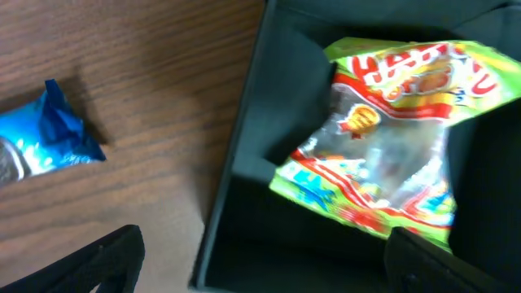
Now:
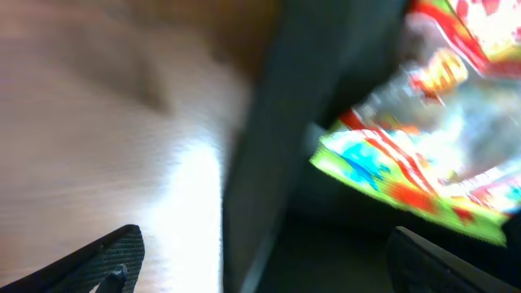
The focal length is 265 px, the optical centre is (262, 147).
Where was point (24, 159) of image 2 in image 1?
[156, 278]
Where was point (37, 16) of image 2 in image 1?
[158, 186]
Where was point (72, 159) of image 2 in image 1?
[185, 269]
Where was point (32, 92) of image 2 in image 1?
[158, 231]
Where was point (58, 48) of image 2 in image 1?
[170, 200]
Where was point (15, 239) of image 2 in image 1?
out of view
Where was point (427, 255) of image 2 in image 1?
on the gripper
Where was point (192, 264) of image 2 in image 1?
out of view
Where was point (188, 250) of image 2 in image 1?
out of view
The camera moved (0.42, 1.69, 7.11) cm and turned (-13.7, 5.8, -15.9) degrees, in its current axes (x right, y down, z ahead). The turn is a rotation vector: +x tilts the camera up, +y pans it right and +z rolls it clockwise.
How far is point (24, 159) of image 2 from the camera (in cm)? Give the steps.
In image 1: (156, 278)
Lens distortion: small
Without the rotation = (156, 278) rotated by (13.7, -5.8, 15.9) degrees = (109, 176)
Shift in x = 109 - 24 = 85 px
Pixels from centre = 109 - 262 = -153 px
Depth = (focal length · move right - pixels from centre · move ahead) / shift = (265 · 0.42 - (-153) · 7.11) / 85 = (111.3 - (-1087.83)) / 85 = 1199.13 / 85 = 14.1 cm
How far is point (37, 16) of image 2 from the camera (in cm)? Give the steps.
In image 1: (158, 186)
Lens distortion: small
Without the rotation = (158, 186) rotated by (13.7, -5.8, 15.9) degrees = (127, 88)
Shift in x = 127 - 37 = 90 px
Pixels from centre = 127 - 262 = -135 px
Depth = (focal length · move right - pixels from centre · move ahead) / shift = (265 · 0.42 - (-135) · 7.11) / 90 = (111.3 - (-959.85)) / 90 = 1071.15 / 90 = 11.9 cm
